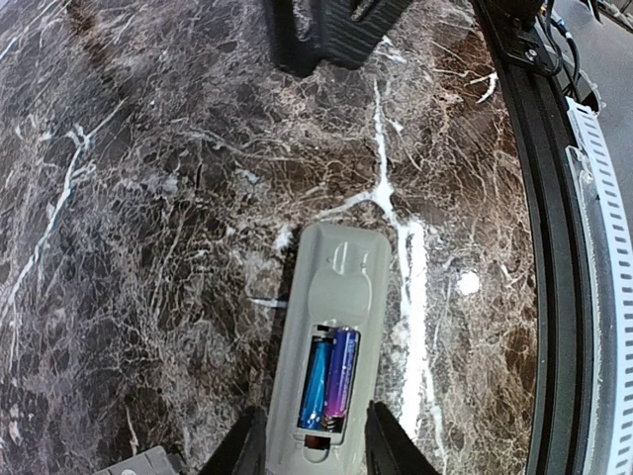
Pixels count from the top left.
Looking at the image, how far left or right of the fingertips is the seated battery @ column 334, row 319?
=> 10 mm to the right
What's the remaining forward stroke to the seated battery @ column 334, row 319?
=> Around 66 mm
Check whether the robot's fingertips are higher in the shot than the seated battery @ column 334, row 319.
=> No
